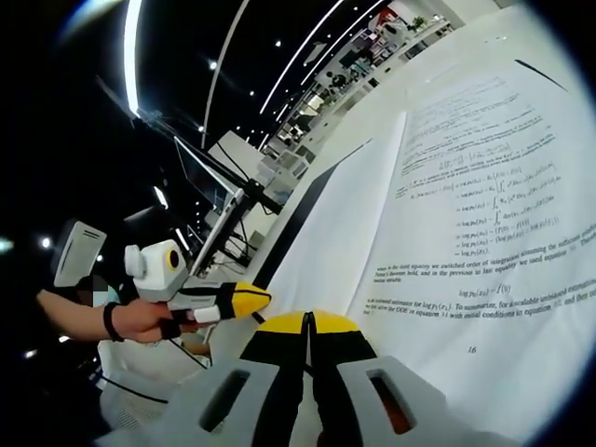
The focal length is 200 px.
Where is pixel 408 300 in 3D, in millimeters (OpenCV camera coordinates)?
(49, 35, 80)

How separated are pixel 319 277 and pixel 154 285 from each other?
0.636ft

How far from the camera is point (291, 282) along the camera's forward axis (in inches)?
8.48

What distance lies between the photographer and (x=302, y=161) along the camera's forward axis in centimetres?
308.1

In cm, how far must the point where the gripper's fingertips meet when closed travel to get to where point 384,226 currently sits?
8.2

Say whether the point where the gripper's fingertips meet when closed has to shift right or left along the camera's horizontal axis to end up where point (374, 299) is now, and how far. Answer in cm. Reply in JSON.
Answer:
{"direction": "right", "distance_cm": 3.5}

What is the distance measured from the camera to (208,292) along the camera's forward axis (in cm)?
22.6

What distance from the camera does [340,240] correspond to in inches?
6.99

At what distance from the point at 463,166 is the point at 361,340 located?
0.117 m

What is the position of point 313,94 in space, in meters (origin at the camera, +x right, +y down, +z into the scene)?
(0.234, -3.856, 4.765)

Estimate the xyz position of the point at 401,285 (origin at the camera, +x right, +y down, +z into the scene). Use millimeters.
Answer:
(49, 30, 90)

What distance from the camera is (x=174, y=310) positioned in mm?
185

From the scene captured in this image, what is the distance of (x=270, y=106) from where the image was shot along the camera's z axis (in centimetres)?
484.5

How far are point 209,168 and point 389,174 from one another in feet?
1.401

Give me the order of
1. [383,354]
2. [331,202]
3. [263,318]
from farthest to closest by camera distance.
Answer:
[331,202], [263,318], [383,354]

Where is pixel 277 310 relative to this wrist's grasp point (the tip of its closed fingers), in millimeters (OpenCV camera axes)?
(-35, 29, 75)

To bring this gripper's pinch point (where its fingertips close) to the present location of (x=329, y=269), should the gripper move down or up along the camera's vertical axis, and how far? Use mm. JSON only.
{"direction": "up", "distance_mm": 27}

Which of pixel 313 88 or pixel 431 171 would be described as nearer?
pixel 431 171

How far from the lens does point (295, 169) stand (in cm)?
328.9

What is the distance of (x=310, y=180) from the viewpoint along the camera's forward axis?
513 millimetres

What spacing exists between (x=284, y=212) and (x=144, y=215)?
1.513m

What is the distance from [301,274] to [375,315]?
12.1 centimetres

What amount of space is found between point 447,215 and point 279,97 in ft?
19.897

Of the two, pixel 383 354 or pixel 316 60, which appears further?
pixel 316 60

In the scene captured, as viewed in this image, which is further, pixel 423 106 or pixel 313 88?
pixel 313 88

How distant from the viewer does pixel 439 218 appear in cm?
9.2

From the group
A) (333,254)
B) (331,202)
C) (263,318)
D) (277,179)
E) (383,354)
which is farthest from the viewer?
(277,179)
